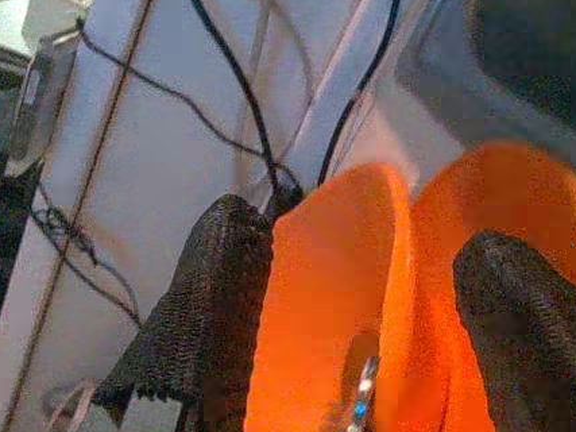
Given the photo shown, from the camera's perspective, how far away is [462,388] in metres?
0.20

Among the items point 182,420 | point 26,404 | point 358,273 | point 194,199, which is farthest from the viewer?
point 26,404

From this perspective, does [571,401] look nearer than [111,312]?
Yes

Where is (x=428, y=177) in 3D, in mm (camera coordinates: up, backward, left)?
(23, -324, -85)

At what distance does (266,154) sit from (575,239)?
321 millimetres

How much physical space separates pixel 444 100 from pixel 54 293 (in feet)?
1.50

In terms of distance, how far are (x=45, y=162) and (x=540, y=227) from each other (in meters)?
0.45

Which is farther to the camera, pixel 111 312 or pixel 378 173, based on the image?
pixel 111 312

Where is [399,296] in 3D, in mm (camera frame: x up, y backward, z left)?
(-23, -149, -31)

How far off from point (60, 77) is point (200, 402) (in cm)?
45.2

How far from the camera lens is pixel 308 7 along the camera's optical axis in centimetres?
47.4

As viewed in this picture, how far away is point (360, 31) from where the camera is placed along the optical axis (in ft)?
1.58

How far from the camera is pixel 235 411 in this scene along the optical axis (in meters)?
0.07

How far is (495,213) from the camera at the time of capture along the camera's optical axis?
0.22m

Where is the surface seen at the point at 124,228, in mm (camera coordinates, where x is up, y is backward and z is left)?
(-14, -551, 163)

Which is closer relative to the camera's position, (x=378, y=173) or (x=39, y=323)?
(x=378, y=173)

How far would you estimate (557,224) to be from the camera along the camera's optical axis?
7.08 inches

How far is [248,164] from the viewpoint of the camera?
0.52 m

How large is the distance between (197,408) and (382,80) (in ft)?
1.41

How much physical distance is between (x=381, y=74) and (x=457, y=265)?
1.286 ft

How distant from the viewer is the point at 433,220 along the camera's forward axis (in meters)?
0.26

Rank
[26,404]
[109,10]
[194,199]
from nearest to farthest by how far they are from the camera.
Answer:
[109,10]
[194,199]
[26,404]

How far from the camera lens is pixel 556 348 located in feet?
0.22
